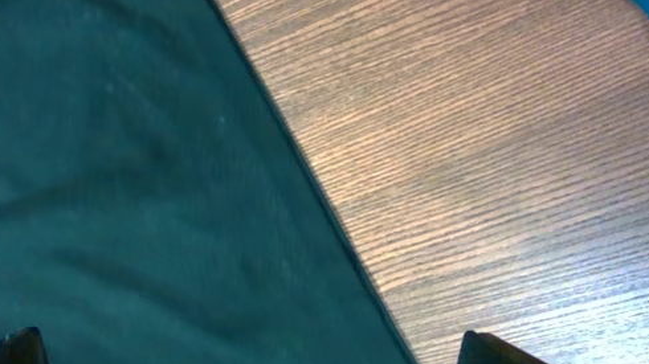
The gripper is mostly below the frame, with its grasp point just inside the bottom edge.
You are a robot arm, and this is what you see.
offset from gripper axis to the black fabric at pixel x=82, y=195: Left by 0.106 m and down by 0.034 m.
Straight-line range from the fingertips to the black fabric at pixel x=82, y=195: 0.191 m.
